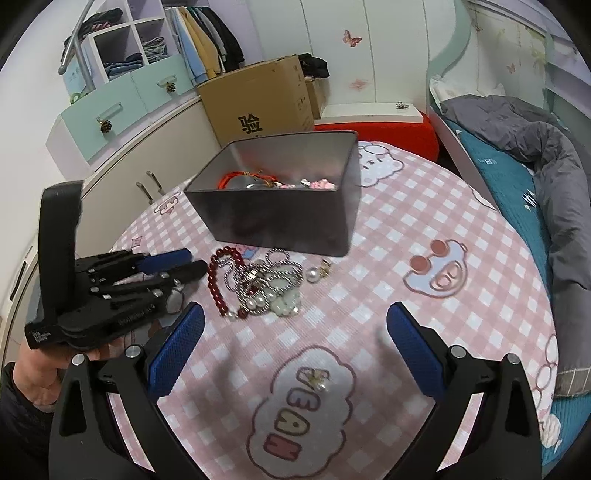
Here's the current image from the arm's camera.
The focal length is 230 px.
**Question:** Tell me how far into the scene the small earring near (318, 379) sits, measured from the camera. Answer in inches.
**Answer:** 4.9 inches.

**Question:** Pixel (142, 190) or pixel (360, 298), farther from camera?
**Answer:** Pixel (142, 190).

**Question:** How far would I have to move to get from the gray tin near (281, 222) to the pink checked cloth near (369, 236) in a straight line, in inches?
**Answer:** 3.0 inches.

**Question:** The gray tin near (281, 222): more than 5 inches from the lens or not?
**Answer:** Yes.

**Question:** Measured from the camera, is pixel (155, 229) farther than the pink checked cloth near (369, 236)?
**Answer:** Yes.

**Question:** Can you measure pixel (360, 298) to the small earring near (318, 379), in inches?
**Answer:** 2.5 inches.

